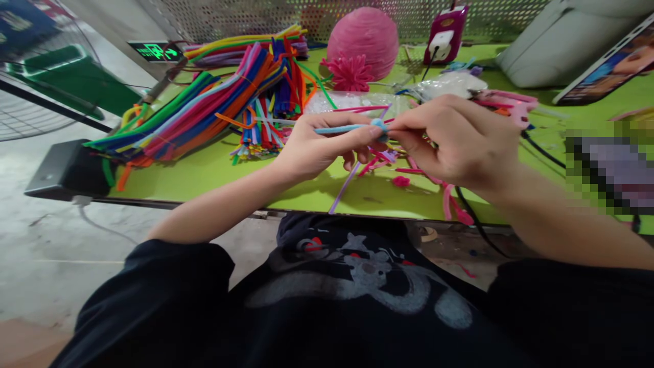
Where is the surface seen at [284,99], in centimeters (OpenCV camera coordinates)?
(-8.7, -21.7, 30.6)

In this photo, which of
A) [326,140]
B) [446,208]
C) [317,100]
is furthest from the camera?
[317,100]

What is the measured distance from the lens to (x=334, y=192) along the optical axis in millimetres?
248

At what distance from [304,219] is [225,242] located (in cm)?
92.6

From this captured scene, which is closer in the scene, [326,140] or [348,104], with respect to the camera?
[326,140]

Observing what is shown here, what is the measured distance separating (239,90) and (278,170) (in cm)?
25.3

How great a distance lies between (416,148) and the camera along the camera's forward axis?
0.456 feet

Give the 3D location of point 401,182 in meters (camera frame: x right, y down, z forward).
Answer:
(0.110, -0.005, 0.249)

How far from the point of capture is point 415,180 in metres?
0.254

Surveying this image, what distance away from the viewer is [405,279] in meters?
0.187

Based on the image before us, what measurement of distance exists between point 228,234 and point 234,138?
3.446 ft

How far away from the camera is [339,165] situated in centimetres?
27.9

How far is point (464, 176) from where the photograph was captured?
0.420ft

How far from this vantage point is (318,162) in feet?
0.504

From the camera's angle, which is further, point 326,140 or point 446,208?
point 446,208

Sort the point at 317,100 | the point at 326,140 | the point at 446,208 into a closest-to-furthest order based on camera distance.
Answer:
the point at 326,140 → the point at 446,208 → the point at 317,100

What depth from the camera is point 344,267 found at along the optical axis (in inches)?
7.66

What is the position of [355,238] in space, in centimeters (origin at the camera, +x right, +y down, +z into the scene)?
(4.9, 13.5, 30.8)

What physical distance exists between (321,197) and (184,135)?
0.277 metres

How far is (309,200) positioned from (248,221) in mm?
1051

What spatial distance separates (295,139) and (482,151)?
0.483 feet

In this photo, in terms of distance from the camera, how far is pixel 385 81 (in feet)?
1.226
